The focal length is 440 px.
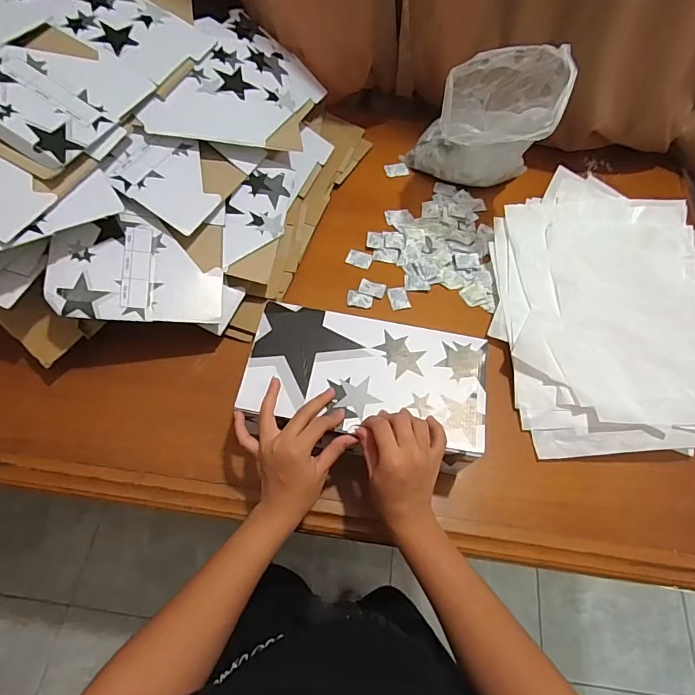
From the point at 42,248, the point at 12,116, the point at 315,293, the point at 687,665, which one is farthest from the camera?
the point at 687,665

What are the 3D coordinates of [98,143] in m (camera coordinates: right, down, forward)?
(-0.302, -0.247, 0.532)

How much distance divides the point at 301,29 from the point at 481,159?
381 mm

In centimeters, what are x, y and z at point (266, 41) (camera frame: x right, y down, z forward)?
(-13.6, -51.4, 73.9)

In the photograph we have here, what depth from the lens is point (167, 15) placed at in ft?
2.108

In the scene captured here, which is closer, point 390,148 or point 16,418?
point 16,418

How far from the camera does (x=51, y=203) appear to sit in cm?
50.2

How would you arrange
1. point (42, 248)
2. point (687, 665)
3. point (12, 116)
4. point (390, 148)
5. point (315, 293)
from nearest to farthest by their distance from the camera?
point (12, 116) → point (42, 248) → point (315, 293) → point (390, 148) → point (687, 665)

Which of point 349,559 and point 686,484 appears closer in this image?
point 686,484

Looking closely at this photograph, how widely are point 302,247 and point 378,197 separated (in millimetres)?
180

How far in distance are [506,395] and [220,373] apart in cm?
40.1

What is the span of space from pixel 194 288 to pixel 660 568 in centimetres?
67.9

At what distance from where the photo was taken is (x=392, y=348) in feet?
1.752

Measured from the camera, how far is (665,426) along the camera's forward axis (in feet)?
1.840

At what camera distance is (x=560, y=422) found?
1.929ft

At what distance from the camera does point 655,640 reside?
116.3 centimetres

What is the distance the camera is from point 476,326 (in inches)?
26.13

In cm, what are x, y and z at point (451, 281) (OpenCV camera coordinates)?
(16.5, -10.6, 70.2)

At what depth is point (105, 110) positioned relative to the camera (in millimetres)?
543

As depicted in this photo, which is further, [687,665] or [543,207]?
[687,665]

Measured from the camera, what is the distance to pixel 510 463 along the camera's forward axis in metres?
0.579

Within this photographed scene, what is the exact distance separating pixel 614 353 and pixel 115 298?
0.675m

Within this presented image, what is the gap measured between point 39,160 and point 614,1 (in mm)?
750
